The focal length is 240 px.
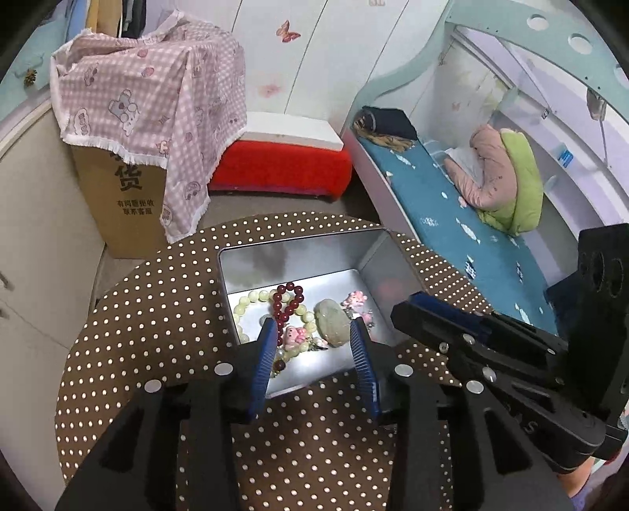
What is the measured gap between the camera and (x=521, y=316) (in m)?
0.788

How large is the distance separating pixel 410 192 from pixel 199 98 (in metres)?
0.910

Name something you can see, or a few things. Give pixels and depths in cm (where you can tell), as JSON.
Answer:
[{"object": "grey-green stone", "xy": [332, 322], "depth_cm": 20.7}, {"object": "pale yellow bead bracelet", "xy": [245, 304]}, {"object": "blue bed", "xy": [452, 220], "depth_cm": 99.6}, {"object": "red bench", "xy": [281, 168], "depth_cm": 115.0}, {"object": "grey metal tin", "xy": [298, 255], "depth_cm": 18.8}, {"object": "pink charm", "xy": [355, 298], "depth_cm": 23.2}]

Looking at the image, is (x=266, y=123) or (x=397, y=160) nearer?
(x=266, y=123)

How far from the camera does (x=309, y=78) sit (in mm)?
1057

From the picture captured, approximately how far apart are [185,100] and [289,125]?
81.2 centimetres

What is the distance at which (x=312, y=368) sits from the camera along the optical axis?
0.610ft

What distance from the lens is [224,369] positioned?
75 millimetres

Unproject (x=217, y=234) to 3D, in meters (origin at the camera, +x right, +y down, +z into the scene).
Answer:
(-0.100, -0.030, 0.234)

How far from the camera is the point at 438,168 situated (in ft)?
4.360

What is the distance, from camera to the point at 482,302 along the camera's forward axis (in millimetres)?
299

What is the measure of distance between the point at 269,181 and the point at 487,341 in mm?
1232

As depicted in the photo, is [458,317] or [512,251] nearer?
[458,317]

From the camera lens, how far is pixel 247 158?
104.7 cm

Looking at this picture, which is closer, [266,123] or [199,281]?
[199,281]

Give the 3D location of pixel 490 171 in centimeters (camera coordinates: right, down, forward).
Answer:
(100.0, -52.7, 105.1)

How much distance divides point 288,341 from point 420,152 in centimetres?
159.9

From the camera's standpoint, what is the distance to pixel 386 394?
0.069 meters
